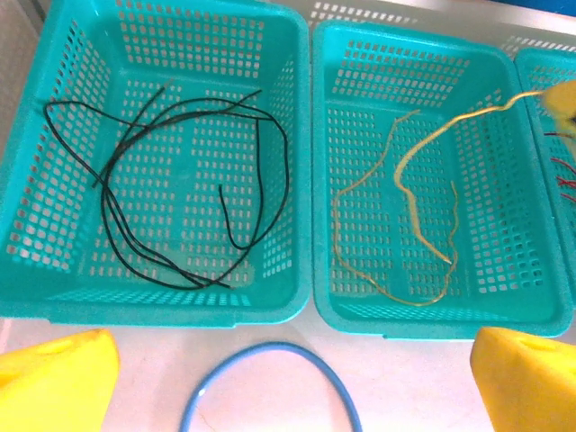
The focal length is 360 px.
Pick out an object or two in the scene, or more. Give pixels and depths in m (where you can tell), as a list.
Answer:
- black cables [109,180]
- light-blue stethoscope tube [273,346]: 0.378 m
- tan cable [407,193]
- red cables [571,184]

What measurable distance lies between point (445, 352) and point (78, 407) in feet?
1.392

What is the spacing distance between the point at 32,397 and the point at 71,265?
13.50 inches

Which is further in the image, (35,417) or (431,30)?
(431,30)

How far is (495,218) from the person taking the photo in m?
0.427

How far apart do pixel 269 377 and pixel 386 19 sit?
0.466 metres

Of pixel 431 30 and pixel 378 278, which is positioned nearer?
pixel 378 278

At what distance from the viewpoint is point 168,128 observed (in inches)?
17.29

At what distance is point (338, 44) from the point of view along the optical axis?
1.393 feet

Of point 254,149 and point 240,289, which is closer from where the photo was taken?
point 240,289

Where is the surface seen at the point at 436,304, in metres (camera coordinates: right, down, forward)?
(0.177, 0.107, 0.422)

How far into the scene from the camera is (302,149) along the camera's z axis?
34.6 centimetres

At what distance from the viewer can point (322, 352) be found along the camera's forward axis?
15.36 inches

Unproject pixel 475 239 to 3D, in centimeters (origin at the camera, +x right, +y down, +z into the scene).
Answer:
(23.8, 3.1, 44.8)

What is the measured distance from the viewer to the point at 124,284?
371 millimetres

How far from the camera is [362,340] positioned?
1.319 ft

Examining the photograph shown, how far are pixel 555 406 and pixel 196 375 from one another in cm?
35.1

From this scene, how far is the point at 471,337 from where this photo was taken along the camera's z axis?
317 mm
